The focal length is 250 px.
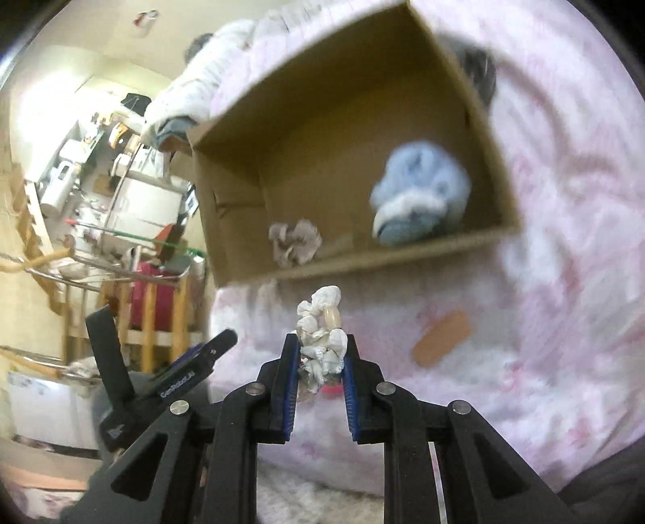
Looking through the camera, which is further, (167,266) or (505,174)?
(167,266)

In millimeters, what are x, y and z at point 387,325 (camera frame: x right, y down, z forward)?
(59, 40, 211)

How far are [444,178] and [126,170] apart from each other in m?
3.012

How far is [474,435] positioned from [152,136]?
78.0 cm

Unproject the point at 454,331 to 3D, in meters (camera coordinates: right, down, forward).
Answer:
(0.101, 0.039, 0.166)

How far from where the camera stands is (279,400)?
0.074 metres

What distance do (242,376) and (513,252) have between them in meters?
0.338

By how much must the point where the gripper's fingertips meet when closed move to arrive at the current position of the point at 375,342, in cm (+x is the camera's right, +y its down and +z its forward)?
(4.9, 2.0, 8.6)

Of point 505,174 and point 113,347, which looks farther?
point 113,347

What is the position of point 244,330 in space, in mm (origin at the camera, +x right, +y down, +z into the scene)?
(-109, 73, 338)

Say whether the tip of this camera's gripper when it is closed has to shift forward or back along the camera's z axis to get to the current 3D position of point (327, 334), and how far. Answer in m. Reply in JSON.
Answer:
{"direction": "back", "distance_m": 0.019}

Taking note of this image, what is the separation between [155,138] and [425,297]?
0.721 meters

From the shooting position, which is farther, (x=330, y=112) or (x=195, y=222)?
(x=195, y=222)

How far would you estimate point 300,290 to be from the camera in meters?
0.281

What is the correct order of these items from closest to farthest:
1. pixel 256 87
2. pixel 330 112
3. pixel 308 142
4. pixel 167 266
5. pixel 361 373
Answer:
pixel 361 373
pixel 256 87
pixel 330 112
pixel 308 142
pixel 167 266

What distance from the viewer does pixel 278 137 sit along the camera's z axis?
0.284 meters

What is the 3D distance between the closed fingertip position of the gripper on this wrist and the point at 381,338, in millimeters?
100

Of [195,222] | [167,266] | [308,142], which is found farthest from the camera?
[195,222]

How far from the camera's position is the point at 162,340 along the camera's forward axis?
138.7 centimetres

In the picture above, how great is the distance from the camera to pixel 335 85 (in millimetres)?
193

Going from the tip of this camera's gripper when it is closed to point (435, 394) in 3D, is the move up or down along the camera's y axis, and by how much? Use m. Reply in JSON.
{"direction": "down", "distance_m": 0.054}

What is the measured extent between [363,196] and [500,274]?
5.96 inches

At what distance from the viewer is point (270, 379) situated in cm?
8.5

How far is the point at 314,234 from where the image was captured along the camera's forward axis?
28.0 centimetres

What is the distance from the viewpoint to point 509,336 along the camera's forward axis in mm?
136

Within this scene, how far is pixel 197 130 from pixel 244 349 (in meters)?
0.307

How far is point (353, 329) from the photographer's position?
232mm
